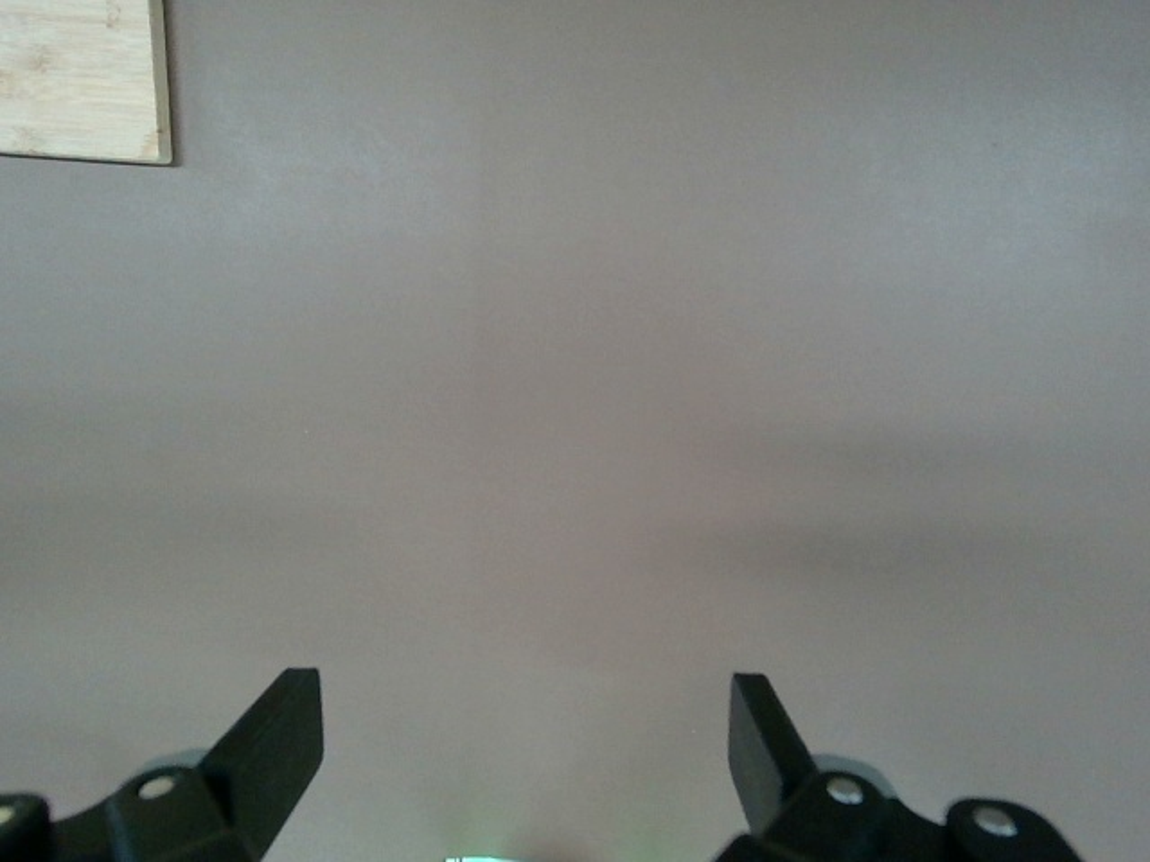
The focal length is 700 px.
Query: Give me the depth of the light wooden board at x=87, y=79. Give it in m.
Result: 0.510 metres or so.
